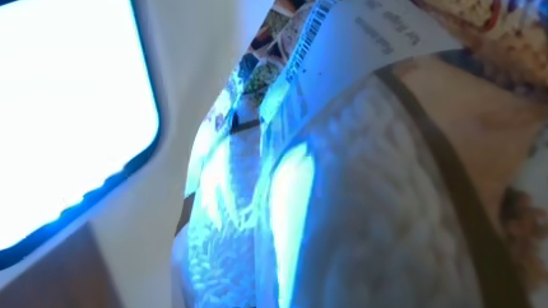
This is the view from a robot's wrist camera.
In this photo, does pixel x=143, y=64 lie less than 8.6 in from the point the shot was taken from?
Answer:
Yes
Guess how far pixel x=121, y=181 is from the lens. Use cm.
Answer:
16.2 cm
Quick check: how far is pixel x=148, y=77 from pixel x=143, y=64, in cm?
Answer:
0.6 cm
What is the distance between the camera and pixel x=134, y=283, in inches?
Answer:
12.3 in
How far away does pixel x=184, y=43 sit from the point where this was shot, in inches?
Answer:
7.6 in
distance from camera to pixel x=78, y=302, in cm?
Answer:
27.4 cm
